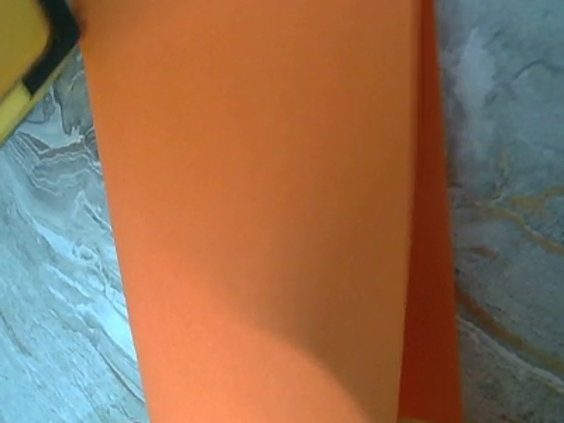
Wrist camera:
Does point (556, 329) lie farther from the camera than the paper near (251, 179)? no
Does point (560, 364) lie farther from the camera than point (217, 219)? no
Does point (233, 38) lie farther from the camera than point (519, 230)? yes
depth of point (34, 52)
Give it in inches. roughly 3.6 inches
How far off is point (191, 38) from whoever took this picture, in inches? roughly 4.3 inches
